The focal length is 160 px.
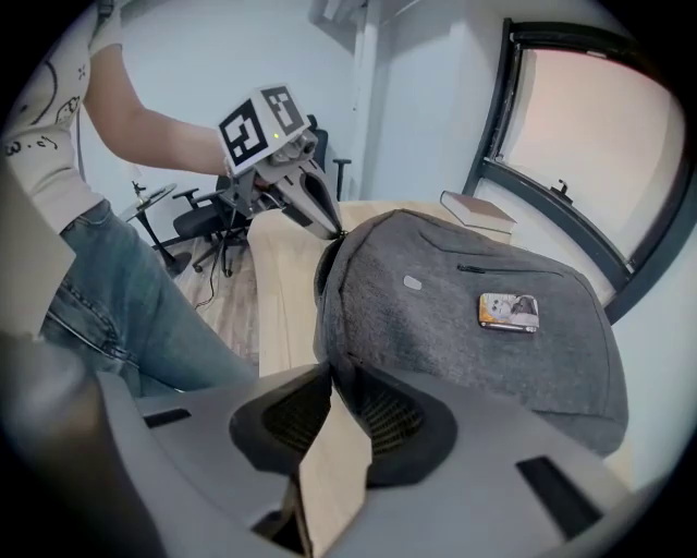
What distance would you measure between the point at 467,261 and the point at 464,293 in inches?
2.73

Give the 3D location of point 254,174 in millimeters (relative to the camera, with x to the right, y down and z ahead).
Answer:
(-96, -110, 136)

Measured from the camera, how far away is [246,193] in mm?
153

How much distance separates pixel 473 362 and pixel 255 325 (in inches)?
40.95

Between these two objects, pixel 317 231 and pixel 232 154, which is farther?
pixel 317 231

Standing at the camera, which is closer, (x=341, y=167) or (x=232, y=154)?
(x=232, y=154)

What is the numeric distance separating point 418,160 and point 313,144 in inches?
35.18

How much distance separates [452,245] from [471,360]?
6.83 inches

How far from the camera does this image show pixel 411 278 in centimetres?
18.4

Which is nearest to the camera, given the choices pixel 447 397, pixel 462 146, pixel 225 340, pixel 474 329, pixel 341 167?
pixel 447 397

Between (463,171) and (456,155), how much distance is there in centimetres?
10.9

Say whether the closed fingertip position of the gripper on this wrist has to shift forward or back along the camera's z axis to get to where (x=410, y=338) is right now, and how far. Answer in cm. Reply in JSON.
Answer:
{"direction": "forward", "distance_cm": 3.8}

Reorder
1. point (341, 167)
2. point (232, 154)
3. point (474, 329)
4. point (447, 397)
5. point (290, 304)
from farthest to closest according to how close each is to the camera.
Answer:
point (341, 167)
point (290, 304)
point (474, 329)
point (232, 154)
point (447, 397)

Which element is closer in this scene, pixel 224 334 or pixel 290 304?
pixel 290 304

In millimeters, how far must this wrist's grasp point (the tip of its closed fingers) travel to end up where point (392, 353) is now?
57

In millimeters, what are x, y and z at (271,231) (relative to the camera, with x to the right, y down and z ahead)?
(-154, -102, 304)

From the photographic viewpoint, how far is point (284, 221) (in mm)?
329

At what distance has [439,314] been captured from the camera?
0.516ft

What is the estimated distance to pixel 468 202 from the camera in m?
0.405

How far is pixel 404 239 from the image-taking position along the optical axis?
0.744ft

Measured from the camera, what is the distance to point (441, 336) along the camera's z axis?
0.146m

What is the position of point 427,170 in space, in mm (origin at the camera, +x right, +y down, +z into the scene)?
(416, -591, 719)

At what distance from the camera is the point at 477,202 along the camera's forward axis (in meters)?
0.420

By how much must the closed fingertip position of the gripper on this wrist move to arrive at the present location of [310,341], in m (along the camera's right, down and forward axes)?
(-0.033, 0.010, 0.061)

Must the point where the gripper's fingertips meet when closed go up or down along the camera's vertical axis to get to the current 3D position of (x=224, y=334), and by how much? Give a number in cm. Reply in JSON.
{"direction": "down", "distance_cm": 25.8}

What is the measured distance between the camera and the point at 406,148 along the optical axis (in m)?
0.805

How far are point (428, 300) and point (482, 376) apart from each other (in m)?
0.099
